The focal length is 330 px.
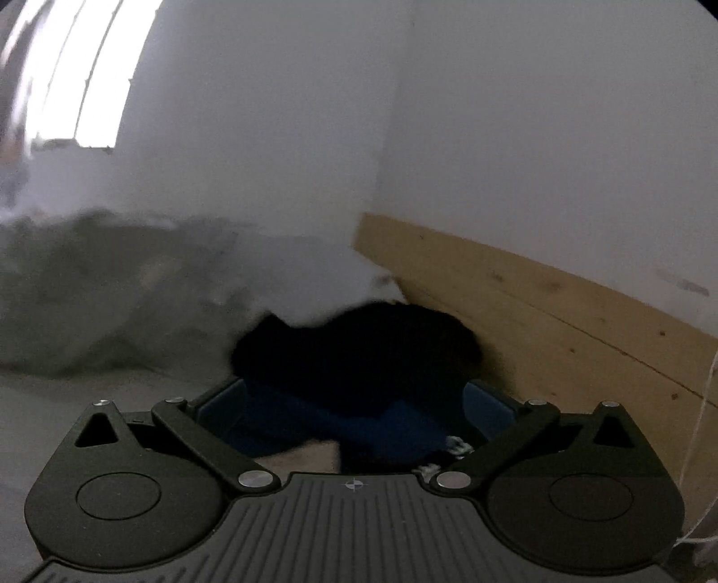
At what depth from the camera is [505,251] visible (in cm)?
69.1

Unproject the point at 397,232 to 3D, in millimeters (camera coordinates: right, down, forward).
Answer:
(147, -223, 1084)

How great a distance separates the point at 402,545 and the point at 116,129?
142.1 centimetres

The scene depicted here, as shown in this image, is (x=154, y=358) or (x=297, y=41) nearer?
(x=154, y=358)

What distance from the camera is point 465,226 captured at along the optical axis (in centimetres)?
87.0

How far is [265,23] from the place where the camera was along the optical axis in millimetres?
939

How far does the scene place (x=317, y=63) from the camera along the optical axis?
1067 mm

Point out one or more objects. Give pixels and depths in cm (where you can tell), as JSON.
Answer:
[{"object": "black garment", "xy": [359, 345], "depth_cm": 59.0}, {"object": "beige garment", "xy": [300, 457]}, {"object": "wooden headboard", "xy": [538, 314], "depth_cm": 59.7}, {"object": "blue garment", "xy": [359, 425], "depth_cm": 51.7}]

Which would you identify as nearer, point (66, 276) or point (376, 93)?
point (66, 276)

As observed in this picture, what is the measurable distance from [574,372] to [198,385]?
729 mm

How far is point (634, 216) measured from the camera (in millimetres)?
449

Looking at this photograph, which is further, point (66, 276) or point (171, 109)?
point (171, 109)

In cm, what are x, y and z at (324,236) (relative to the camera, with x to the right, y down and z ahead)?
(-11.0, -24.9, 130.8)

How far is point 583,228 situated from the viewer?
0.558 metres

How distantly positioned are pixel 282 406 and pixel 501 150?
79.1cm

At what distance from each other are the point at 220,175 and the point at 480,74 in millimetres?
945

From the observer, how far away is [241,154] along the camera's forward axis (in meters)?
1.100

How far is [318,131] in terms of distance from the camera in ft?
3.830
